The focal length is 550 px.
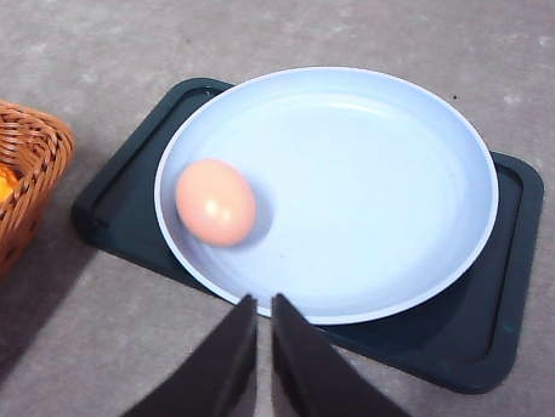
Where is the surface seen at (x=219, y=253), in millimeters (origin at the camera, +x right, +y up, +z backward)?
(-34, -26, -319)

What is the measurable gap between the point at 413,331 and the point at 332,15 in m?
0.304

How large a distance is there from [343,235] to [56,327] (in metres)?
0.168

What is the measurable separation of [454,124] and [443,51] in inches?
5.13

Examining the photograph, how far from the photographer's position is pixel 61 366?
0.288 m

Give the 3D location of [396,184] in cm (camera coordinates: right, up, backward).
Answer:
(7.4, 1.5, -34.5)

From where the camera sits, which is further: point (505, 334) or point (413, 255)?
point (413, 255)

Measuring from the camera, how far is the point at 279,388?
0.330 ft

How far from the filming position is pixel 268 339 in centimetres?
11.0

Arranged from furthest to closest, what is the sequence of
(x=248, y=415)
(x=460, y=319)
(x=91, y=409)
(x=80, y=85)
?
(x=80, y=85) → (x=460, y=319) → (x=91, y=409) → (x=248, y=415)

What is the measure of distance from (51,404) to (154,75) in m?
0.259

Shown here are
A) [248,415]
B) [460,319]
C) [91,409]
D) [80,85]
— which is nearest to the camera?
[248,415]

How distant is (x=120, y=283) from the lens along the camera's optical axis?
31.8cm

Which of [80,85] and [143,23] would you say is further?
[143,23]

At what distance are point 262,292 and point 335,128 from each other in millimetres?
133

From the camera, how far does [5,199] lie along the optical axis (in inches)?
11.05

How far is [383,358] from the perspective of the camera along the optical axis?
0.928ft

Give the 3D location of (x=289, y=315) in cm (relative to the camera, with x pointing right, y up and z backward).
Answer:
(0.2, -2.1, -11.2)

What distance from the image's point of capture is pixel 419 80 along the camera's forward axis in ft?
1.391

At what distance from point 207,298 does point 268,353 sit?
0.205m

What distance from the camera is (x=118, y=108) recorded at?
16.23 inches

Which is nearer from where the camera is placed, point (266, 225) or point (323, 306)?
point (323, 306)

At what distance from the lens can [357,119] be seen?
376 mm
